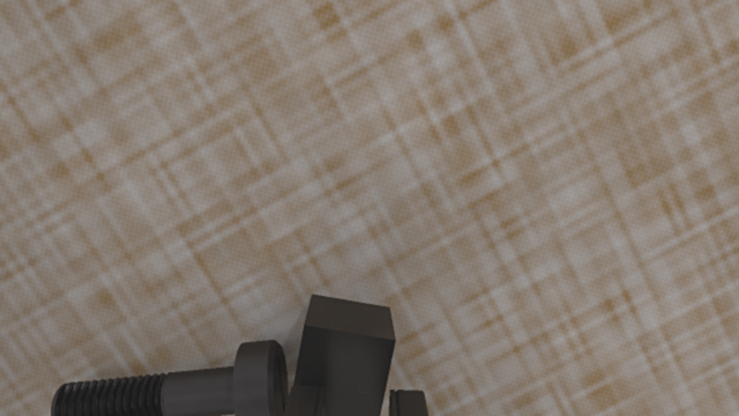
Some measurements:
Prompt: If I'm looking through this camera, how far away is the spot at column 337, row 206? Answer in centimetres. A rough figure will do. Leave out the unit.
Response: 18

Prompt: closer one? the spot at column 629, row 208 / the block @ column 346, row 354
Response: block @ column 346, row 354

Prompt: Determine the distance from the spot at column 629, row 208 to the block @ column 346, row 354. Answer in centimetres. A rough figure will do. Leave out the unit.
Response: 11

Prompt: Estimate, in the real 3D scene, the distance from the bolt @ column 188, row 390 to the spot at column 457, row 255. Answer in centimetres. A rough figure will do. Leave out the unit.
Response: 10

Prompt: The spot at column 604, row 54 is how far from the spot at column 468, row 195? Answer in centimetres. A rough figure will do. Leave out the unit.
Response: 7

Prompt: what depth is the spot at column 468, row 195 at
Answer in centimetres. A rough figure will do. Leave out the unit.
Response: 18

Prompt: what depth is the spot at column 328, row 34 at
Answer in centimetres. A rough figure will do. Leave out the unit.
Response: 17

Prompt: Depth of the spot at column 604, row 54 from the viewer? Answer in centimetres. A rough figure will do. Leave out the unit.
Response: 17

